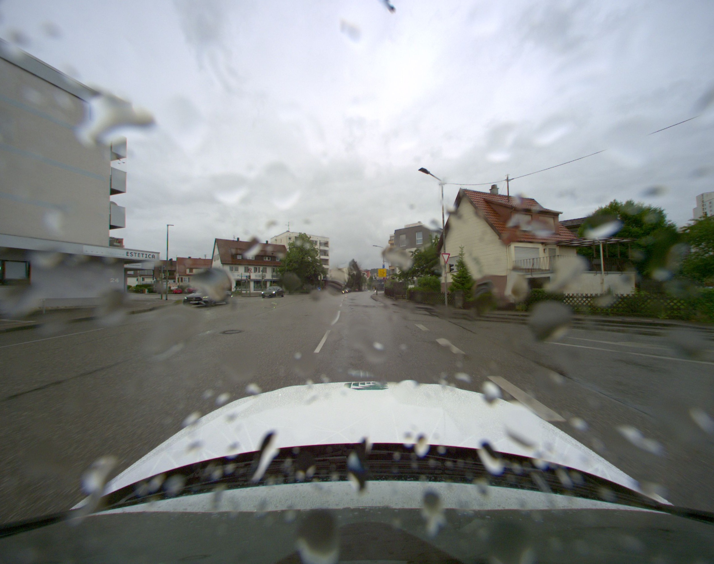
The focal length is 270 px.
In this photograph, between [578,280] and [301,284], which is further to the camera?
[301,284]

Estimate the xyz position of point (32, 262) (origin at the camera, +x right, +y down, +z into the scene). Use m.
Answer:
(-19.84, -1.09, 16.06)

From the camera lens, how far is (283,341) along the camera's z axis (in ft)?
23.9

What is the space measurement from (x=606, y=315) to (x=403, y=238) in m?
40.3

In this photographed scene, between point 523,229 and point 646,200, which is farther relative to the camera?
point 646,200

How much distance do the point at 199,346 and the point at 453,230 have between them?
20.9 metres

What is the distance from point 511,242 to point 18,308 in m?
30.2

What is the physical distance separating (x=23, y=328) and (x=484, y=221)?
2449 cm

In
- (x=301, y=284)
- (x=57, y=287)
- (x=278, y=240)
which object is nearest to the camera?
(x=57, y=287)

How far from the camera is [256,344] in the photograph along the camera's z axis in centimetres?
679

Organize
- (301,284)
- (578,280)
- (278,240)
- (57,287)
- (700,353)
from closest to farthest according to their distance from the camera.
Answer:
(700,353)
(578,280)
(57,287)
(301,284)
(278,240)

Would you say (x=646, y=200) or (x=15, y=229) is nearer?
(x=15, y=229)

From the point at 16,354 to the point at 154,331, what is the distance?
2.89 meters

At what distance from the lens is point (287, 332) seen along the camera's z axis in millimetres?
8638

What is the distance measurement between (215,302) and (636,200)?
35888 millimetres

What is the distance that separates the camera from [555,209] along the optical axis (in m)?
20.8

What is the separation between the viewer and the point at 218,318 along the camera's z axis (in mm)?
12176

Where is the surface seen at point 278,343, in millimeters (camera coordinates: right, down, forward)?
(-2172, 1617, 6918)

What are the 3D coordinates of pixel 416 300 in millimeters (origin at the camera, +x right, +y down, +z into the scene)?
(4203, 1532, 20761)

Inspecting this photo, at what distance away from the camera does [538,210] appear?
19.7 metres

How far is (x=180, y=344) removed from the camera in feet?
22.7

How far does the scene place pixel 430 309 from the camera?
1687 centimetres

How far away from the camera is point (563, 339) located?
22.8 ft
